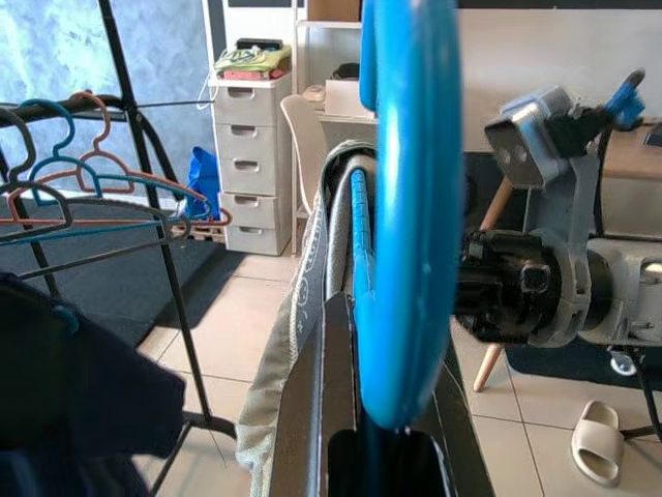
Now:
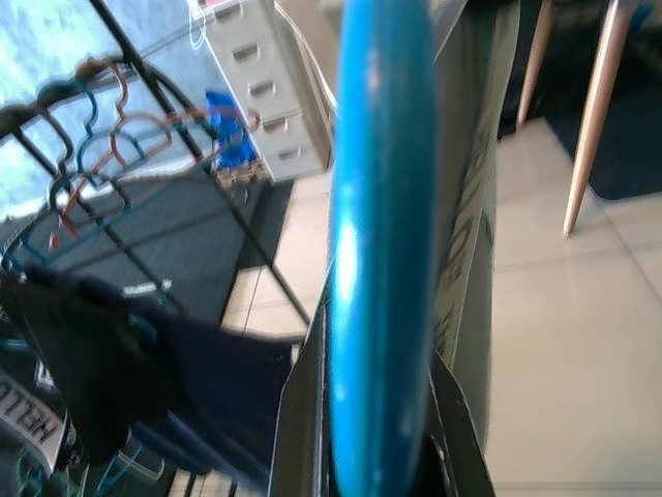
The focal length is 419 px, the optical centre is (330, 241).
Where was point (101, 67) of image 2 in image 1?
[91, 104]
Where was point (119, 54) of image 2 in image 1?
[117, 94]
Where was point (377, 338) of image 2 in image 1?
moved
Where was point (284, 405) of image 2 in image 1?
on the gripper
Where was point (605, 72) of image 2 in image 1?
hidden
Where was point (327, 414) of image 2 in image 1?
on the gripper
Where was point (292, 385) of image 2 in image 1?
on the gripper
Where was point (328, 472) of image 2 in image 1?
on the gripper
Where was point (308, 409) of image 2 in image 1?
on the gripper
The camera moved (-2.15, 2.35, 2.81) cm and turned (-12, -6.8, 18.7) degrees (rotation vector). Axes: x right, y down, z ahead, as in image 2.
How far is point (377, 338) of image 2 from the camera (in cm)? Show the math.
Same point in image 1: it moved, so can't triangulate
Depth ≈ 6.0 cm
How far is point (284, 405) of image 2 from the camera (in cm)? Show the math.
Same point in image 1: it moves with the camera, so can't triangulate
Depth ≈ 7.2 cm
